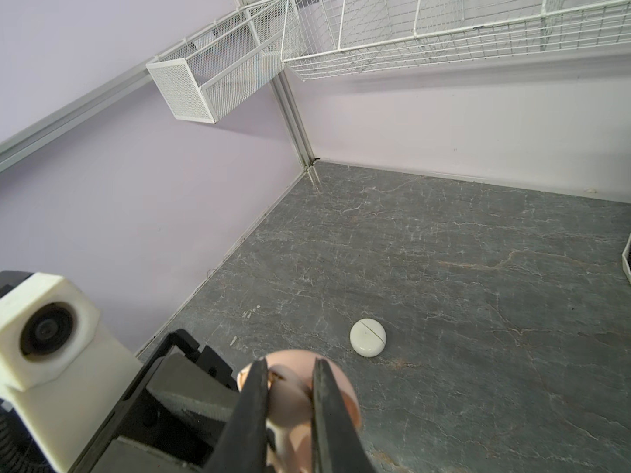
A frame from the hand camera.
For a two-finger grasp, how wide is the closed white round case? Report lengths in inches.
It measures about 2.0 inches.
